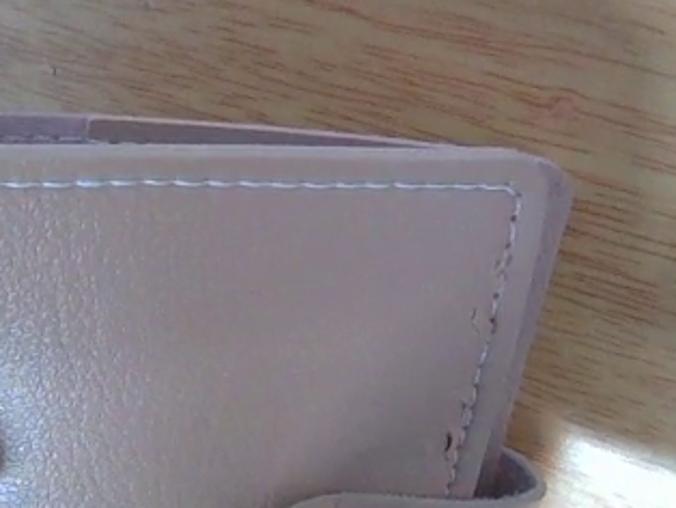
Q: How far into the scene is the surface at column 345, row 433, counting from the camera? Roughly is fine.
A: Approximately 4 inches.
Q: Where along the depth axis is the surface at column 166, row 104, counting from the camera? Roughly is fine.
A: Approximately 5 inches.
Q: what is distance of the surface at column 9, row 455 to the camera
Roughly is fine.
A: Approximately 3 inches.
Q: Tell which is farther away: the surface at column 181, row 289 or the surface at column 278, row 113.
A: The surface at column 278, row 113.
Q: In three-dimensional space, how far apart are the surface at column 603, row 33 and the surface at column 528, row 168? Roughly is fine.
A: Approximately 1 inch.
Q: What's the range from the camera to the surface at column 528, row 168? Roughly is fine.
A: Approximately 3 inches.
